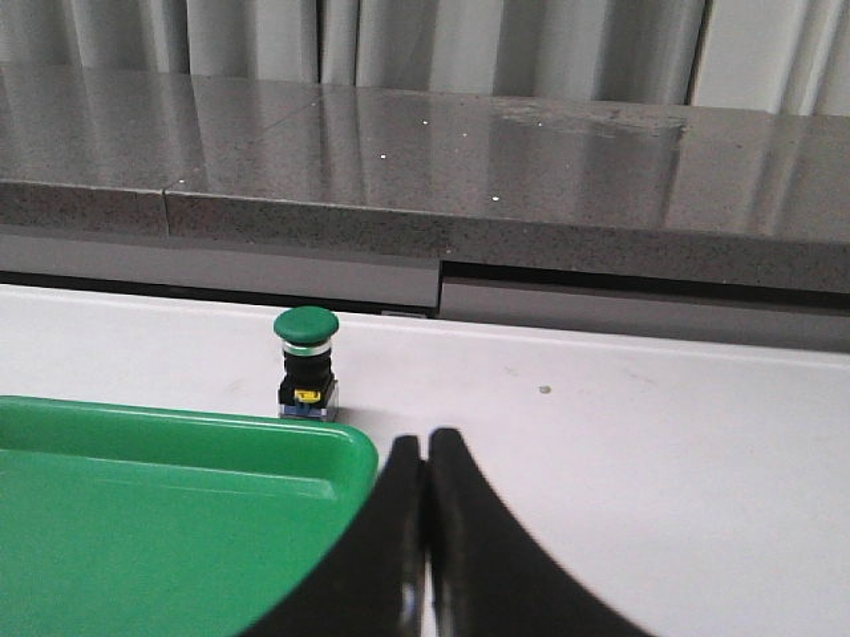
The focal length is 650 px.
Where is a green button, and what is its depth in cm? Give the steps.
Pixel: (308, 324)
Endpoints: (274, 325), (338, 325)
Apparent size = 338 - 274 = 64 px
True size: about 3.7 cm
Depth = focal length * true size / apparent size = 650 * 3.7 / 64 = 37.6 cm
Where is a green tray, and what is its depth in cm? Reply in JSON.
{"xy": [152, 520], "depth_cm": 34.0}
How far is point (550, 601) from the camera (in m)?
0.065
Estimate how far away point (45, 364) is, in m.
0.472
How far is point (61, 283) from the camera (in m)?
0.584
